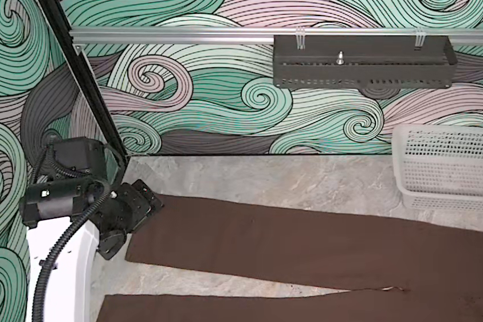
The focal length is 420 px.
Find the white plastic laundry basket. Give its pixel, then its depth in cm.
(437, 169), 121.6 cm
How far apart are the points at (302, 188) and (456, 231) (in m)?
0.426
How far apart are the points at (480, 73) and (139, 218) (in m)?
0.913
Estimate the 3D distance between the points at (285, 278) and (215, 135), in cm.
50.6
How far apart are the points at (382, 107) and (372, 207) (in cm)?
28.9
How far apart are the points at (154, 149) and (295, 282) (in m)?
0.628
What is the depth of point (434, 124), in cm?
121.9
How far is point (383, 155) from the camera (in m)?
1.263
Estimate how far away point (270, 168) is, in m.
1.230
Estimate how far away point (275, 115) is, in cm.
119.4
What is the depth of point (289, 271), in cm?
99.4
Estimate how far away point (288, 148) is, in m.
1.281
